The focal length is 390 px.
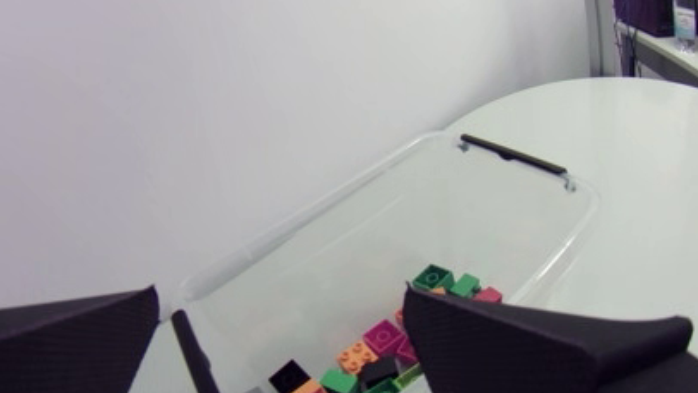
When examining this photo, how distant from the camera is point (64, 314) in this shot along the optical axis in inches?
2.12

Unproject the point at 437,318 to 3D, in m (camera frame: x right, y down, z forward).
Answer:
(0.023, 0.030, 0.093)

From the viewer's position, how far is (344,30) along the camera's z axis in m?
0.508

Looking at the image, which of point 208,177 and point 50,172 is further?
point 208,177

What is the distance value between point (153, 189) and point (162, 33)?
7.53 inches

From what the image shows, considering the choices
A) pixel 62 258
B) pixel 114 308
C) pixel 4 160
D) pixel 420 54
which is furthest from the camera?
pixel 420 54

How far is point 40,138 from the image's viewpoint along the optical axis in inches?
13.37

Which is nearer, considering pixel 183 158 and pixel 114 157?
pixel 114 157

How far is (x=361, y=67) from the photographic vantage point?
0.539 m

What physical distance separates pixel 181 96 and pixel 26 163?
208 mm

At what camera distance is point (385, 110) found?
0.580 metres

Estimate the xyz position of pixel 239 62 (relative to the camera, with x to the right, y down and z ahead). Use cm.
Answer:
(-13.0, -16.6, 44.6)

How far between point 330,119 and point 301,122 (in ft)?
0.147

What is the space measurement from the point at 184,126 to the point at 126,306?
401 millimetres

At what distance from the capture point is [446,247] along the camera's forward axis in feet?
1.400

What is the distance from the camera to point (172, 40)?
39.5 cm

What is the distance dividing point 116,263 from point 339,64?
403mm

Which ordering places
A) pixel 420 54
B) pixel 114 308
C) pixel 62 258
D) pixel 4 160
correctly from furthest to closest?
1. pixel 420 54
2. pixel 62 258
3. pixel 4 160
4. pixel 114 308

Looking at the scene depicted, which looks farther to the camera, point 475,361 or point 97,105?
point 97,105

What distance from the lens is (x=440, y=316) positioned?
91 millimetres

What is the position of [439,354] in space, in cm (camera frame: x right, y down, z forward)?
(2.4, 3.9, 9.1)

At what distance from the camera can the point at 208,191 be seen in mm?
470

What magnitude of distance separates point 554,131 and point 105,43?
27.86 inches
